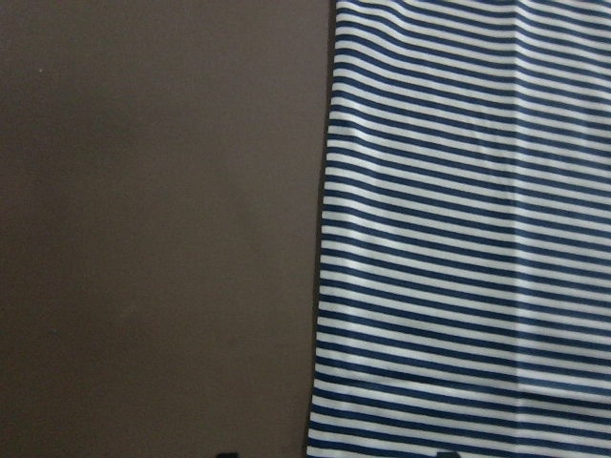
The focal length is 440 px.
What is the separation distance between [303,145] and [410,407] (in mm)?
121

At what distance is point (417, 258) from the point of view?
0.199 metres

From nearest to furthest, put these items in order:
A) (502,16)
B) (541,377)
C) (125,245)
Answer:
(125,245) < (541,377) < (502,16)

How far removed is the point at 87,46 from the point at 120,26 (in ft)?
0.053

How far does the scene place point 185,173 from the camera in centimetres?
18.4

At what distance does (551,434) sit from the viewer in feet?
0.640

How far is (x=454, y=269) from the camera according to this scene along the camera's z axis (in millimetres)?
200

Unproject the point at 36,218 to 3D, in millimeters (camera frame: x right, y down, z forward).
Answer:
(-107, -5, 177)

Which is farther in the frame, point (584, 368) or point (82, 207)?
point (584, 368)

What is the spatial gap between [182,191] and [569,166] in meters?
0.183

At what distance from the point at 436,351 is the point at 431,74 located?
0.132 metres

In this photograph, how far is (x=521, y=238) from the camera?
20.7cm

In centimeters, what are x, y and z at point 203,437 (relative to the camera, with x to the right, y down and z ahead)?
(-4.0, 8.0, 17.2)

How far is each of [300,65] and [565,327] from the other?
6.65 inches

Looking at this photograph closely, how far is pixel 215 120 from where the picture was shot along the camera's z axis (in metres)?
0.187

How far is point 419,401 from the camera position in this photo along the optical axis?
0.189 metres

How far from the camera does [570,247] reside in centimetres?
20.8

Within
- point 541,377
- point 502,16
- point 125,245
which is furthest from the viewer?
point 502,16

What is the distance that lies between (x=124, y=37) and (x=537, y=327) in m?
0.221

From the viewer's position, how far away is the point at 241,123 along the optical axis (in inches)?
7.41

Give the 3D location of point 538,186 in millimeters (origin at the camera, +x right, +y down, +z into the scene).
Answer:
(112, -22, 213)

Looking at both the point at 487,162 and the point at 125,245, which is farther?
the point at 487,162
